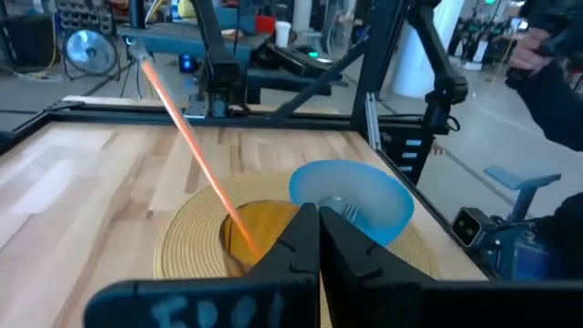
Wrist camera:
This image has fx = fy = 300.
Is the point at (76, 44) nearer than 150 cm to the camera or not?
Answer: no
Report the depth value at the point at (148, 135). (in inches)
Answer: 30.1 in
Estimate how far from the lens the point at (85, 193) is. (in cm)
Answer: 52.9 cm
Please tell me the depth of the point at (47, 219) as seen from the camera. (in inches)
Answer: 18.2 in
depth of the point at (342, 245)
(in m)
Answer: 0.075 m
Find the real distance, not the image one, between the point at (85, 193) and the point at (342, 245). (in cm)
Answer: 59.9 cm
